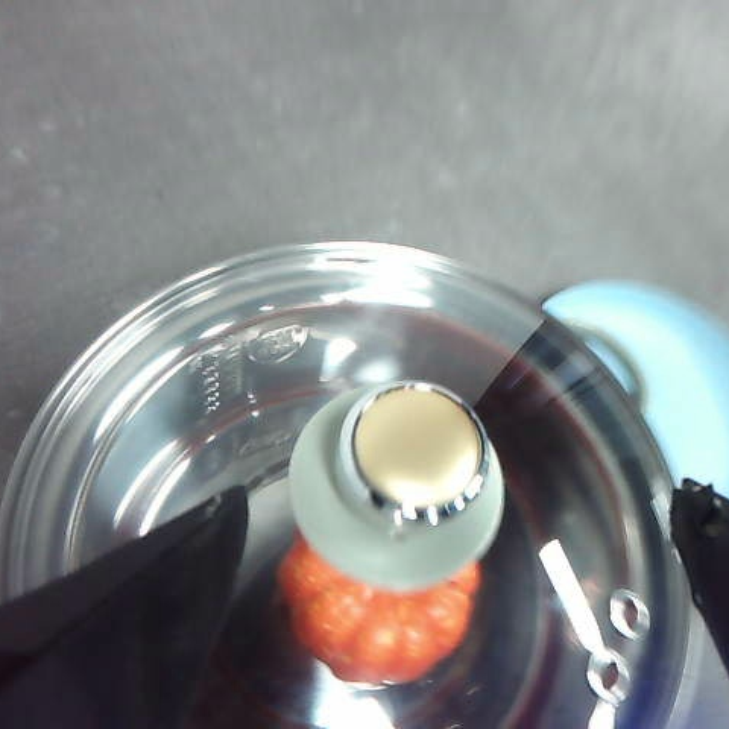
How far does the TCP still need to travel forward to reach the level of the lid knob, in m?

0.062 m

Does the end effector have to travel left to line up with the lid knob?

yes

